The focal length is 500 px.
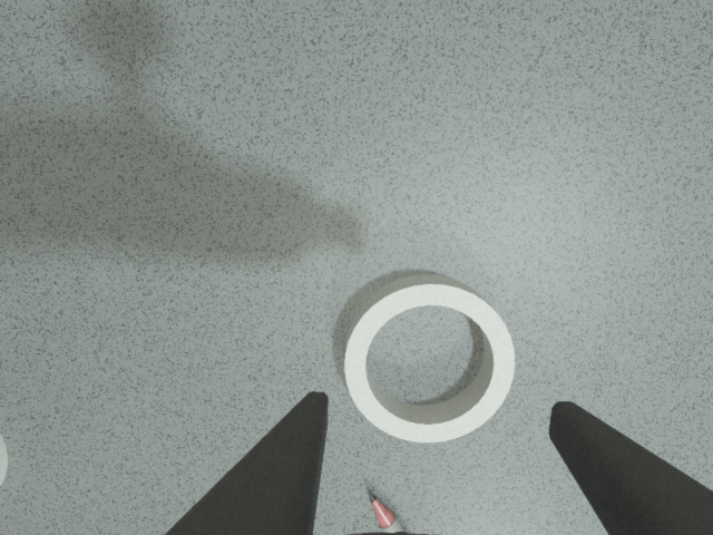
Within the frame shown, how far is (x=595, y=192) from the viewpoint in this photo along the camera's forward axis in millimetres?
296

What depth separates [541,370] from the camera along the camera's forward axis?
1.053 ft

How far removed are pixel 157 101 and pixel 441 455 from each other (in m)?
0.284

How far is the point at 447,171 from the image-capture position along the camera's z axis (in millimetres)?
294

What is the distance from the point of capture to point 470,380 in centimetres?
32.3

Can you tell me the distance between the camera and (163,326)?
31.7 cm

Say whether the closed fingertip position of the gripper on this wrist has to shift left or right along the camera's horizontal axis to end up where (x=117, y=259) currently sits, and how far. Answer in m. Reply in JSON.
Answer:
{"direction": "left", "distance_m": 0.171}

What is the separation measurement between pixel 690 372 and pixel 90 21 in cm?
41.8

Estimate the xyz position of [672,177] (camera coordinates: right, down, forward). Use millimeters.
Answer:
(186, -53, 293)

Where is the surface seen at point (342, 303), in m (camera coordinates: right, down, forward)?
(-0.009, 0.023, 0.312)

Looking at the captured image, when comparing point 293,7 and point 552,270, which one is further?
point 552,270

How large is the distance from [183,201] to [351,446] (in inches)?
7.55

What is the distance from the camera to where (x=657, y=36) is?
27.6 cm

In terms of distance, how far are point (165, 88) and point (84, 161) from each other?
0.215ft

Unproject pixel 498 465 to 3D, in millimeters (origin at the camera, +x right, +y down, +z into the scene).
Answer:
(96, 133, 337)

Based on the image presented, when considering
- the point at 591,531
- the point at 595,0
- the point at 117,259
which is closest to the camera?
the point at 595,0

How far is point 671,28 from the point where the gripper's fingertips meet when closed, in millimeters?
264

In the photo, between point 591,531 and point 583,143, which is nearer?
point 583,143

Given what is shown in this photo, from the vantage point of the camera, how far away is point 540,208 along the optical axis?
29.8 centimetres

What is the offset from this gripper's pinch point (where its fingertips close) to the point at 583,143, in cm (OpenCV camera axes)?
(10.7, -11.6, 14.2)

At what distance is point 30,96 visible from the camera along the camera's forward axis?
0.286m

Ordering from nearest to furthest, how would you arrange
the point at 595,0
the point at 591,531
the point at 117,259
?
the point at 595,0 → the point at 117,259 → the point at 591,531

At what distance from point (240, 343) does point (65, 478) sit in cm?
15.9

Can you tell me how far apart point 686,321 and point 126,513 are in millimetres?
394

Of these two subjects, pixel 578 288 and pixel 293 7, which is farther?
pixel 578 288

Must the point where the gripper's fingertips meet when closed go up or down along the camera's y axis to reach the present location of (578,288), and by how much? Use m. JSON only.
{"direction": "up", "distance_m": 0.031}

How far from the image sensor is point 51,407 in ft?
1.083
